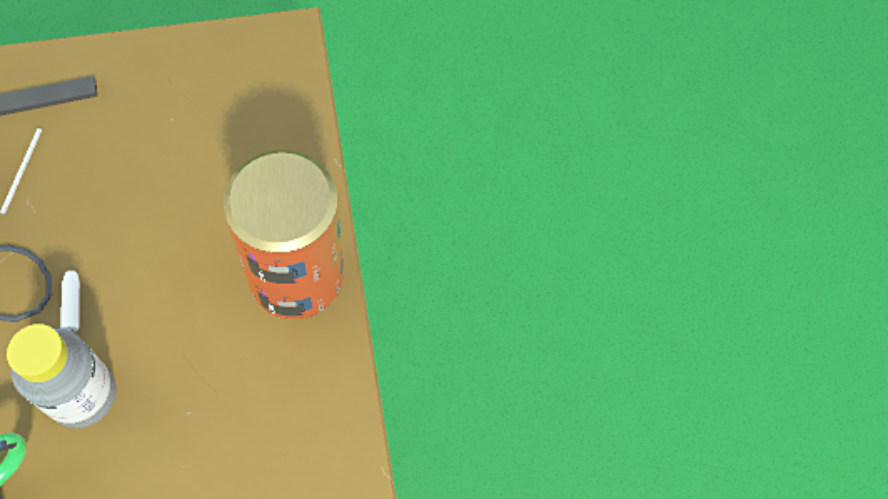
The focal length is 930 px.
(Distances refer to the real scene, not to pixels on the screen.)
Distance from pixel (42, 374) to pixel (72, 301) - 0.111m
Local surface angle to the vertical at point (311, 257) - 0°
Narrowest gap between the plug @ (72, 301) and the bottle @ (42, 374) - 0.010m
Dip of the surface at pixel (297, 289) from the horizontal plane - 90°
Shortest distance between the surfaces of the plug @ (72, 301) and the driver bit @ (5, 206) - 0.071m
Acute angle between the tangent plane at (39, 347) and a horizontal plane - 0°
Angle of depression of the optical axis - 66°
